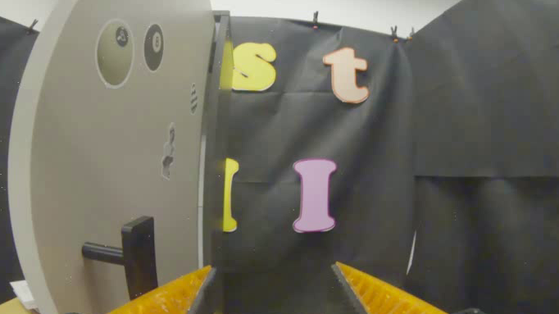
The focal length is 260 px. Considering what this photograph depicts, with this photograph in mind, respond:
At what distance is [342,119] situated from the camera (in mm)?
952

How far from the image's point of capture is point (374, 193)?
92.2 centimetres

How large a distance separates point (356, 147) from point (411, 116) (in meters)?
0.28

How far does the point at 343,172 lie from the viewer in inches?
36.58

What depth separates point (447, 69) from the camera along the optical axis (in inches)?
29.45

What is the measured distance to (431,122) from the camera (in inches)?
33.64

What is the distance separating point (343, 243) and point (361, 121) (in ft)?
1.71

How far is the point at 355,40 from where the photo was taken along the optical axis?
0.97m

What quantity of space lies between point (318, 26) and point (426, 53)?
465mm

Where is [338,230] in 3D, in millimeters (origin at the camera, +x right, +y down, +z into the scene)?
(222, 310, 924)

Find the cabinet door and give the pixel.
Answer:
(115,136)

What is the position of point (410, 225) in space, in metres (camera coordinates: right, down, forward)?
(0.507, 0.294, 0.895)

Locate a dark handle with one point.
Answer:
[129,258]

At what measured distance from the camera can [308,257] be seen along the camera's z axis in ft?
3.01

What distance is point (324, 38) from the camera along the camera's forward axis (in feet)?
3.22

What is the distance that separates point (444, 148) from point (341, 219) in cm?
47.8
